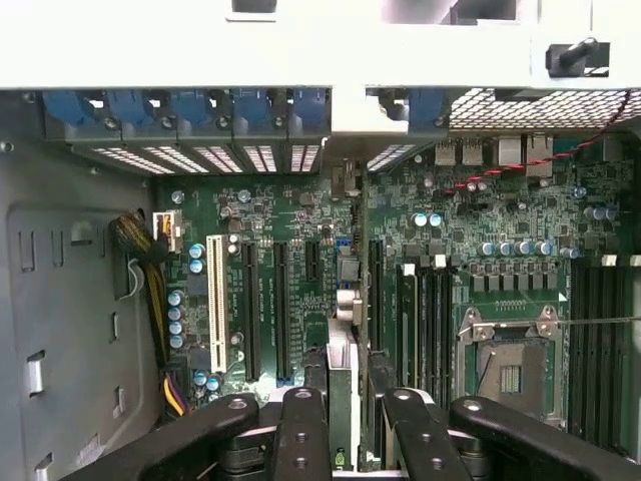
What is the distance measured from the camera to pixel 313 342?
0.261 metres

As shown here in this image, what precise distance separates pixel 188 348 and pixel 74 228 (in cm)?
12.0

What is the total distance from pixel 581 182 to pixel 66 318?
1.026 ft

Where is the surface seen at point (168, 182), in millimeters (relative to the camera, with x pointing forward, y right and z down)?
(249, -96, -40)

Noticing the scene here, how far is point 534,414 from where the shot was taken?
27.2 centimetres

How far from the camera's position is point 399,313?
0.262 metres

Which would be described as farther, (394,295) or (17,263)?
(394,295)

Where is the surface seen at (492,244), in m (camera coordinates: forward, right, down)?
(0.264, 0.116, -0.001)

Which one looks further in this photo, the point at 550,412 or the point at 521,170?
the point at 550,412

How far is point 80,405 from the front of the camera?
0.164 metres

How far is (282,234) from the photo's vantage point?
0.840ft

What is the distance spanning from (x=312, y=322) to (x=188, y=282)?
0.274 feet

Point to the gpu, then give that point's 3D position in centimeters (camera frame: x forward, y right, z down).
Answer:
(344, 390), at (12.9, 0.8, 4.8)

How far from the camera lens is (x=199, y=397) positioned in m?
0.249

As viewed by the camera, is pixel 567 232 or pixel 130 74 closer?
pixel 130 74

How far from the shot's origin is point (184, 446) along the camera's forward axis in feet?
0.270

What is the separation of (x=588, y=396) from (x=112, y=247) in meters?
0.320

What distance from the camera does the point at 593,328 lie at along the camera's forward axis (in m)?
0.270
